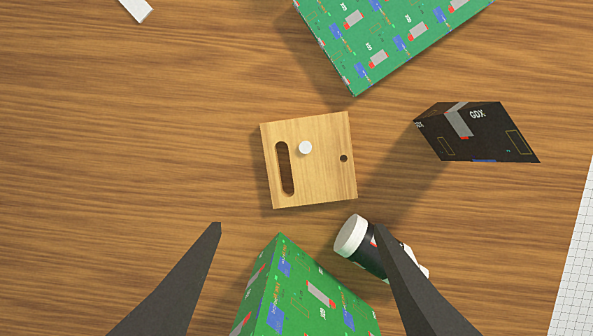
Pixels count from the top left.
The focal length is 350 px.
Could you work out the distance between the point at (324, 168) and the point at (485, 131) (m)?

0.19

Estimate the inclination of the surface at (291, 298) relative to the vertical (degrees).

0

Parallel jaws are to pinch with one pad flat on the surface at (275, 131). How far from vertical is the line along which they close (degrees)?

0

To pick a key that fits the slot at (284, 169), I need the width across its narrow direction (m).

0.02

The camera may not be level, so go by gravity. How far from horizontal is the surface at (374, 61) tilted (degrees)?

0

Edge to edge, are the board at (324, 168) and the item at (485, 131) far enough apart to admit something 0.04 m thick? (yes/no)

Yes

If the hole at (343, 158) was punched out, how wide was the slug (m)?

0.01

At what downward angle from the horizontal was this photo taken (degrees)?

79

